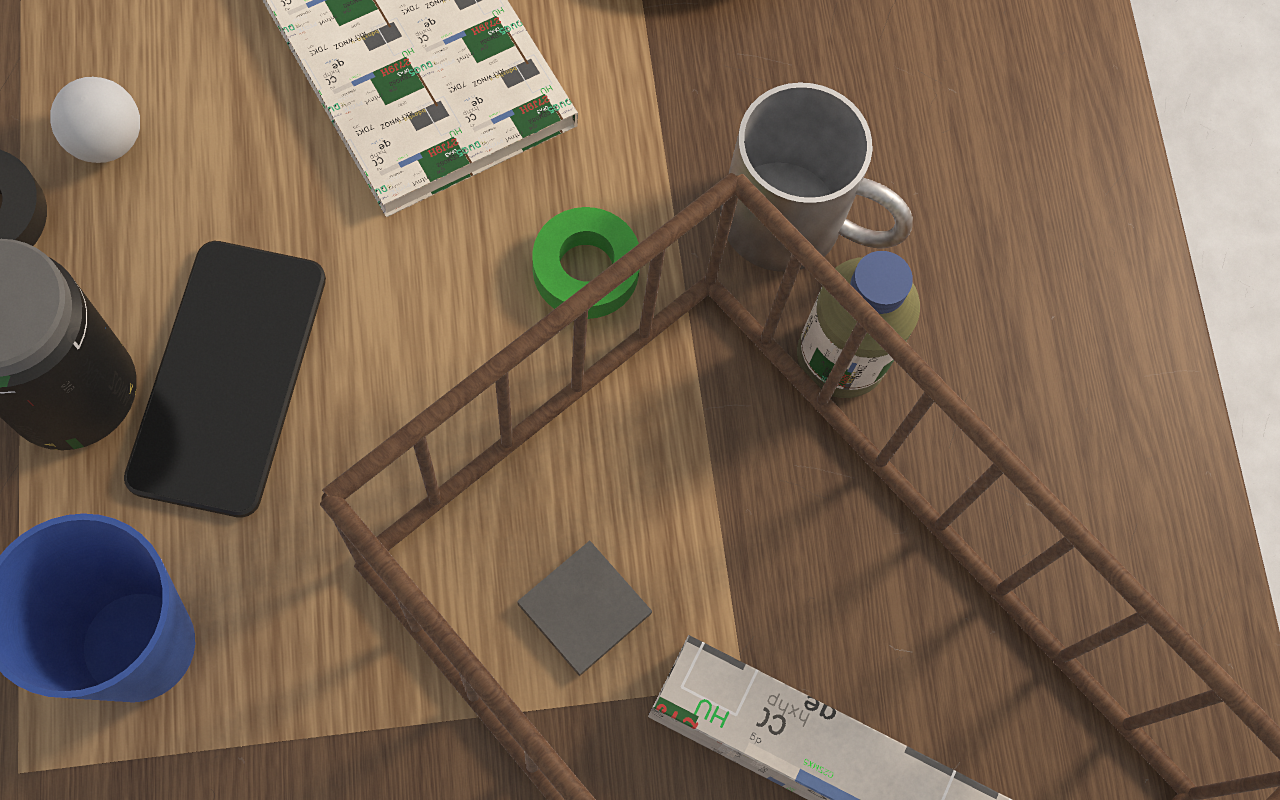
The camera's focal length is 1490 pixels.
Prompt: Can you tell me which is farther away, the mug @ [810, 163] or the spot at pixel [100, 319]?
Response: the mug @ [810, 163]

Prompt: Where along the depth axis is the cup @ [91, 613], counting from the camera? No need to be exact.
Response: 79 cm

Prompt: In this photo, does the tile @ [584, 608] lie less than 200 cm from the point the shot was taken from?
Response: yes

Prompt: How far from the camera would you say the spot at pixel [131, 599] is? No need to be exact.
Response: 80 cm

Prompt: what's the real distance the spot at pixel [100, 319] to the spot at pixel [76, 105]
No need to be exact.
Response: 15 cm

